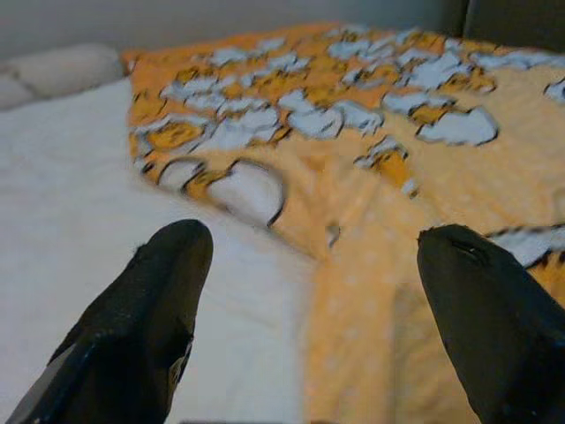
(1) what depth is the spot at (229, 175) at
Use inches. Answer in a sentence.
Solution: The distance between the camera and the spot at (229, 175) comes out to 19.0 inches.
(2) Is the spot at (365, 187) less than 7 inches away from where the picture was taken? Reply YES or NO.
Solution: NO
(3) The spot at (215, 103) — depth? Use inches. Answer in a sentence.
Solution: The distance between the camera and the spot at (215, 103) comes out to 31.0 inches.
